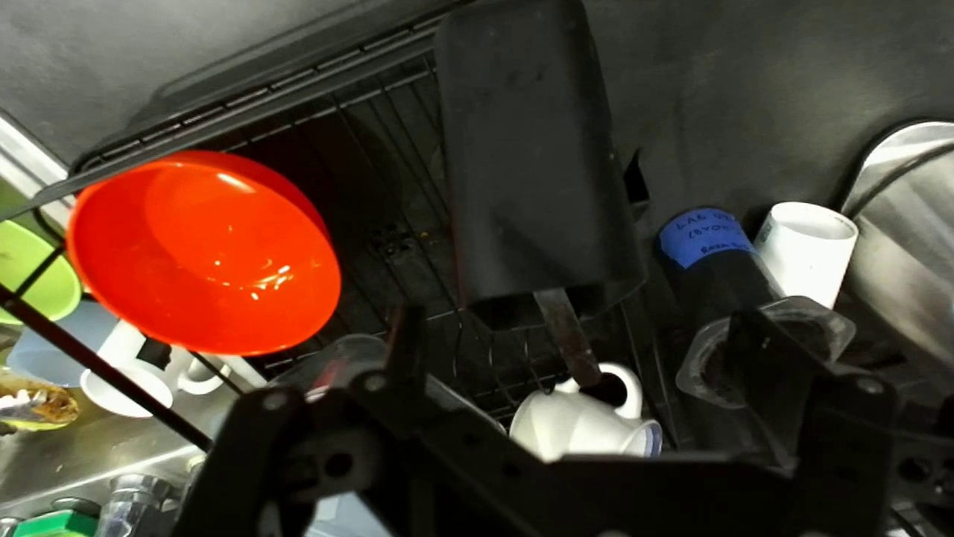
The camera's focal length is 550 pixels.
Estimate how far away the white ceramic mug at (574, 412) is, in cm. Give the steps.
Actual size ~ 10.0 cm
Opposite edges: (514, 415), (641, 409)
Size in pixels = sqrt((641 - 514)**2 + (415 - 409)**2) = 127 px
Distance = focal length * actual size / size in pixels = 550 * 10.0 / 127 = 43.3 cm
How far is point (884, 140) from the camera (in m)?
0.371
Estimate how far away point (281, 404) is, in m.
0.103
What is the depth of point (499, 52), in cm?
16.5
